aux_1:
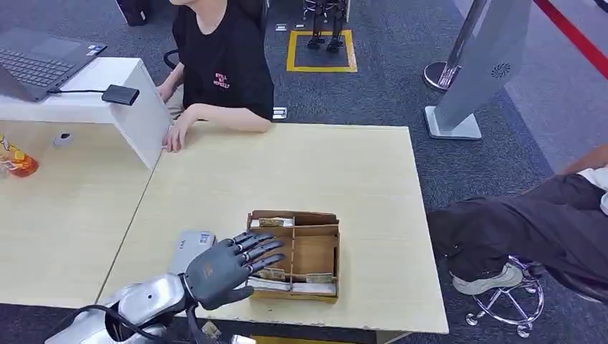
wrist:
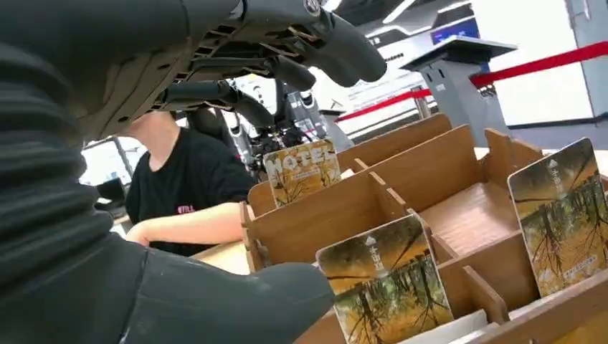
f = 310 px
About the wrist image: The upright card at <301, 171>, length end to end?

~5.4 cm

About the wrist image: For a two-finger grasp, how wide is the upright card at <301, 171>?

~3.7 cm

